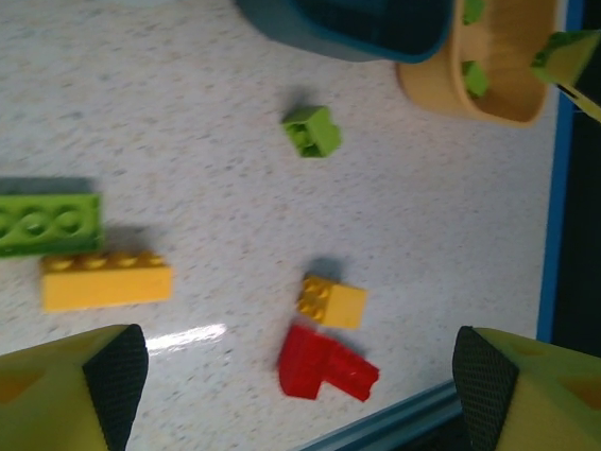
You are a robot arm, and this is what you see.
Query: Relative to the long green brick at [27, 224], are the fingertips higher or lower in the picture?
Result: Lower.
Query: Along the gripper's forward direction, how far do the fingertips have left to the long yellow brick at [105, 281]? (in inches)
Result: 3.9
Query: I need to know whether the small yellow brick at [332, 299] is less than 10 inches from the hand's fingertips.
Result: Yes.
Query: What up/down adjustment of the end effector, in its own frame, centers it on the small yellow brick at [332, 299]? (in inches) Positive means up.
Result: -5.3
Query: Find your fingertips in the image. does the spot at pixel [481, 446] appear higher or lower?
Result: Lower.
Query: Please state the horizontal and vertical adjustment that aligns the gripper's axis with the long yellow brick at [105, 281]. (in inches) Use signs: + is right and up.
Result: (-3.9, -2.5)
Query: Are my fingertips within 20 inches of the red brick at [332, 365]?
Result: Yes.
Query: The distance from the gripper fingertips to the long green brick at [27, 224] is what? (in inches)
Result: 7.1
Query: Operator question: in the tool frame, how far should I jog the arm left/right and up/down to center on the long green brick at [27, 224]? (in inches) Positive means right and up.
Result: (-5.5, -1.4)
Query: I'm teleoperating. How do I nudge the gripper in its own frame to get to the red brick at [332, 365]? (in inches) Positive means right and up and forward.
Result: (1.0, -7.7, 6.4)
